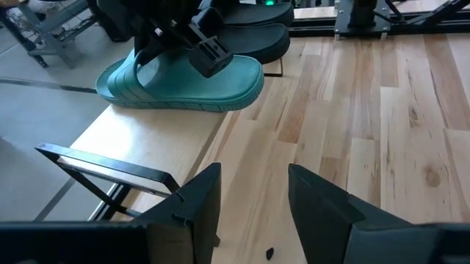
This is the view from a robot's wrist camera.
Prompt: Is the gripper currently to the right of the teal slide, so that it must move left?
Response: Yes

Prompt: For alignment with the teal slide, how much vertical motion in the tool frame does the gripper need? Reply in plain English.
Response: Should be 0.8cm up.

